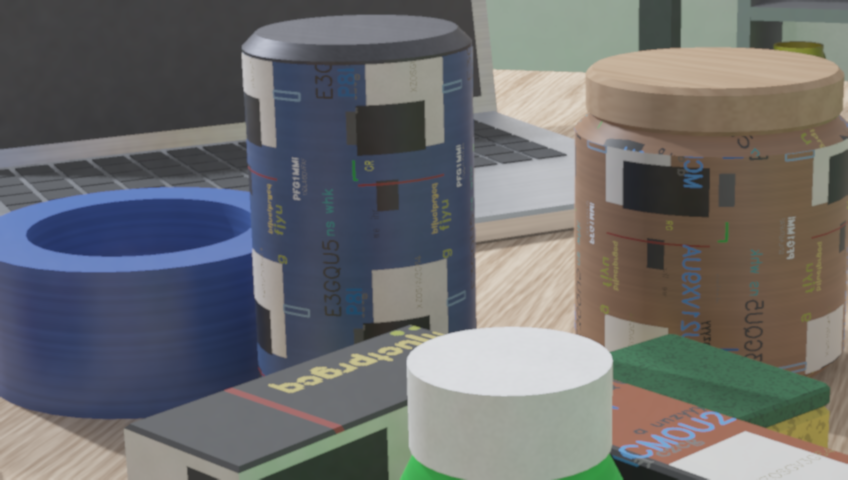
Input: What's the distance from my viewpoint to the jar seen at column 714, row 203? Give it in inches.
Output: 20.1 inches from the camera.
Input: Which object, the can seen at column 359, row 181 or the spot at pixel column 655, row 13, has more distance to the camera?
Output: The spot at pixel column 655, row 13 sits farther back.
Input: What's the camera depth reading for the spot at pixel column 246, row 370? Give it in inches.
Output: Approximately 21.2 inches.
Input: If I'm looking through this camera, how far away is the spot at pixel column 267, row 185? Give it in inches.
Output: I'd say 18.7 inches.
